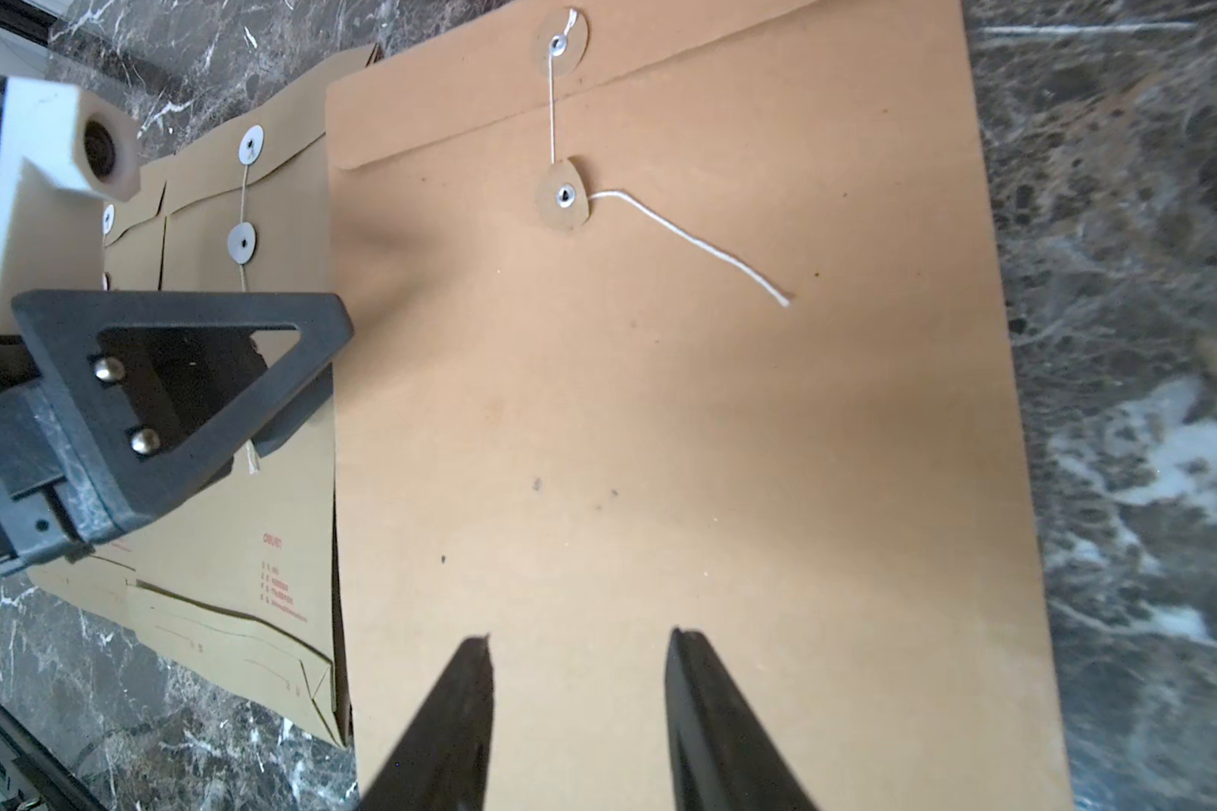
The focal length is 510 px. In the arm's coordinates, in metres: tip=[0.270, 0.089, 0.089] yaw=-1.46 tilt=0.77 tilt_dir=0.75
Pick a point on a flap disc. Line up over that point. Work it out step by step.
Flap disc: at (562, 40)
Going straight down, the gripper lands at: (706, 570)
Gap right in the image ≈ -0.048 m
Gap up in the image ≈ 0.182 m
Image right, in the arm's axes = (cos(yaw), sin(yaw)) = (cos(-1.46), sin(-1.46)) = (0.111, -0.994)
Image up, in the arm's axes = (-sin(yaw), cos(yaw)) = (0.994, 0.111)
Move = gap right × image right + gap up × image up = -0.048 × (0.111, -0.994) + 0.182 × (0.994, 0.111) = (0.176, 0.068) m
Target = tip + move = (0.270, 0.089) + (0.176, 0.068) = (0.446, 0.157) m
Length of the move = √(0.176² + 0.068²) = 0.189 m
Lined up before moving (within 0.02 m)? 0.189 ≥ 0.02, so no
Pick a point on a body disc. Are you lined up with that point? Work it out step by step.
Body disc: at (565, 197)
Going straight down, the gripper lands at: (706, 570)
Gap right in the image ≈ -0.047 m
Gap up in the image ≈ 0.124 m
Image right, in the arm's axes = (cos(yaw), sin(yaw)) = (cos(-1.46), sin(-1.46)) = (0.111, -0.994)
Image up, in the arm's axes = (-sin(yaw), cos(yaw)) = (0.994, 0.111)
Move = gap right × image right + gap up × image up = -0.047 × (0.111, -0.994) + 0.124 × (0.994, 0.111) = (0.118, 0.060) m
Target = tip + move = (0.270, 0.089) + (0.118, 0.060) = (0.388, 0.149) m
Length of the move = √(0.118² + 0.060²) = 0.132 m
Lined up (within 0.02 m)? 0.132 ≥ 0.02, so no
